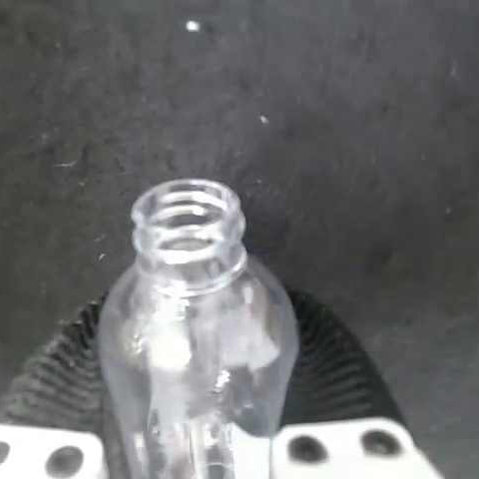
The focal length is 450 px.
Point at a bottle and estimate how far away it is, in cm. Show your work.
Location: (200, 341)
Endpoints: (99, 329), (295, 329)
Size in pixels = 295 − 99 = 196 px
True size ≈ 4.8 cm
Depth = focal length × true size / size in pixels = 450 × 4.8 / 196 = 11.0 cm
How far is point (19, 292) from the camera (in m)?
0.141
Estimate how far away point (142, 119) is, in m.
0.115
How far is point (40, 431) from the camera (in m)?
0.079
